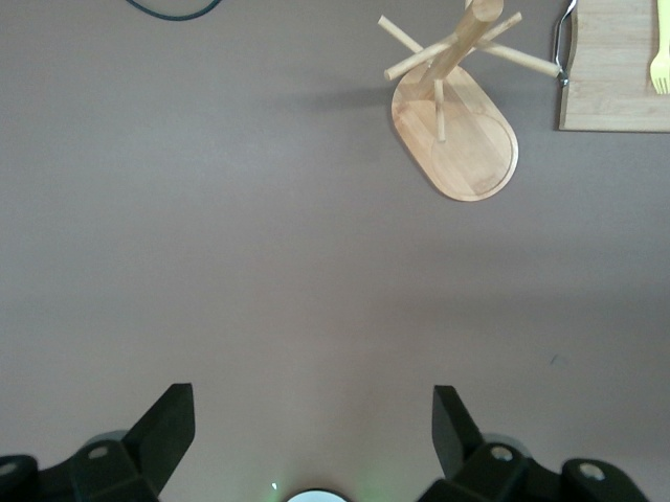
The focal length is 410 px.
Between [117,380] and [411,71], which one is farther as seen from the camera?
[117,380]

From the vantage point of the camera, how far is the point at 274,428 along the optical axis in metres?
0.69

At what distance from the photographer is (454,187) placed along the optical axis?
606 mm

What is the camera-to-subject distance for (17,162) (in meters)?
0.63

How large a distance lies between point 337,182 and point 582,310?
1.436ft

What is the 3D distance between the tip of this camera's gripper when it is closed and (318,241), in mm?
478

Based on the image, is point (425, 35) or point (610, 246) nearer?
point (425, 35)

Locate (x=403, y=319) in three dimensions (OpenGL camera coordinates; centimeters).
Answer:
(10.4, -10.3, -65.1)

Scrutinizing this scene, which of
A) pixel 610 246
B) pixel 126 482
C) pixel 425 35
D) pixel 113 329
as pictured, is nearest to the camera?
pixel 126 482

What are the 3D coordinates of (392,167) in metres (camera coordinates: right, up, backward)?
(0.081, 0.133, -0.613)

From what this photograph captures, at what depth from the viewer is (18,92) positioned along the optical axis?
2.003 feet

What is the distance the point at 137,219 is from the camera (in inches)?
25.05

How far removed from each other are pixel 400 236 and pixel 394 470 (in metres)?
0.40

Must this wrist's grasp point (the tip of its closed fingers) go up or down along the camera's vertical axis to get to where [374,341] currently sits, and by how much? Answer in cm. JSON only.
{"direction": "down", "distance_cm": 7.7}

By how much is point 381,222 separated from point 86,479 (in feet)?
1.83

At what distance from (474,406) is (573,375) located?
0.547 feet

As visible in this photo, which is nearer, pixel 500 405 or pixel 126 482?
pixel 126 482

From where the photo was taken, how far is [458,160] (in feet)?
1.97

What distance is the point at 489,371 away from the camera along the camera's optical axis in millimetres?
661

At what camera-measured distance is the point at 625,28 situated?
55.9 cm

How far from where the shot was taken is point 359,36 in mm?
586

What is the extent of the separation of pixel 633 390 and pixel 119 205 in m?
0.88

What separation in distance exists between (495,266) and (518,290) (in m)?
0.06

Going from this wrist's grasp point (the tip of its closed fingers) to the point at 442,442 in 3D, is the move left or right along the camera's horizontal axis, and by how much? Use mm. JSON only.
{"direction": "right", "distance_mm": 46}

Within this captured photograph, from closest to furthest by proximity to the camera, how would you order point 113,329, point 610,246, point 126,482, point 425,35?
point 126,482 < point 425,35 < point 610,246 < point 113,329

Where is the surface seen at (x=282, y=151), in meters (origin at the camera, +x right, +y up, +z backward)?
(-0.085, 0.158, -0.614)

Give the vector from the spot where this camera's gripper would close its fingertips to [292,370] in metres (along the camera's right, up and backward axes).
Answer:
(-0.065, -0.128, -0.505)
